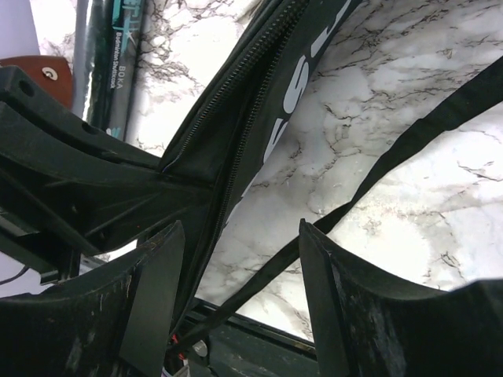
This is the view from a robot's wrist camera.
Input: Which side of the strap seen at column 481, row 93 is its far side from the gripper, right or left, as the camera sees it?
A. right
B. left
Output: A. right
Input: To carry the zipper seen at column 291, row 15 over to the strap seen at column 481, row 93, should the arm head toward the right side of the frame?
A. no
B. yes
Output: B. yes
